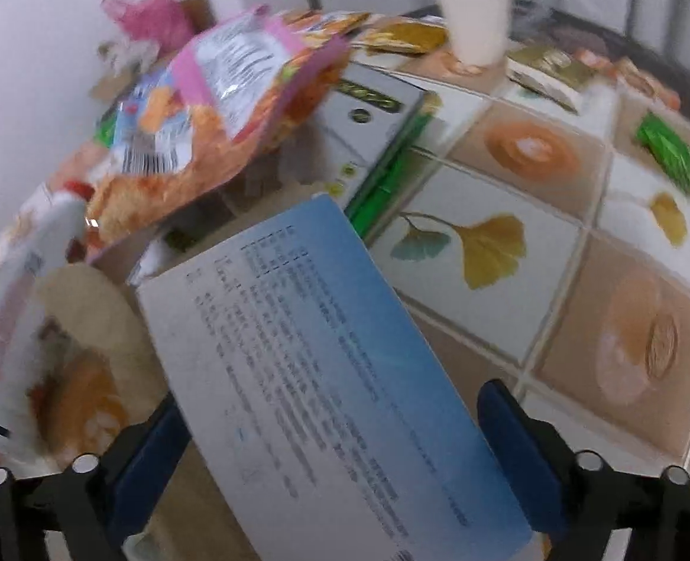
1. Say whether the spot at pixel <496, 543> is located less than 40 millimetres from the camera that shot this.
No
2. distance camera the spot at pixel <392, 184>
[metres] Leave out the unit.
0.201
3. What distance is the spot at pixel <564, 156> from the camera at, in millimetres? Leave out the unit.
204
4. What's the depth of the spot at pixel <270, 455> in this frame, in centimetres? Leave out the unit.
8.6
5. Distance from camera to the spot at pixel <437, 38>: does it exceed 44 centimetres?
No
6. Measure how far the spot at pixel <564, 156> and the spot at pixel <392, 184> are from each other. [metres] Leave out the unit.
0.125
